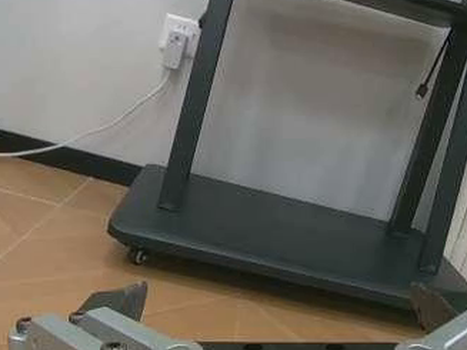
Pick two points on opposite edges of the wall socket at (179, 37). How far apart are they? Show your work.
Physical size ≈ 12.2 cm
Edge pixels: (172, 67), (184, 17)
Size in the image = √((184 − 172)² + (67 − 17)²) = 51 px
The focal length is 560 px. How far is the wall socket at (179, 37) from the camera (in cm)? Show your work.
Distance from the camera = focal length × physical size / size in the image = 560 × 12.2 / 51 = 134.0 cm
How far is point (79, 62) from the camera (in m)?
1.339
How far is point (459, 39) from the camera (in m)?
1.195
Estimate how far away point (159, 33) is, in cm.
132.0
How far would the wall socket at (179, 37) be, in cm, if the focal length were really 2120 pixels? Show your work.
Distance from the camera = focal length × physical size / size in the image = 2120 × 12.2 / 51 = 507.1 cm
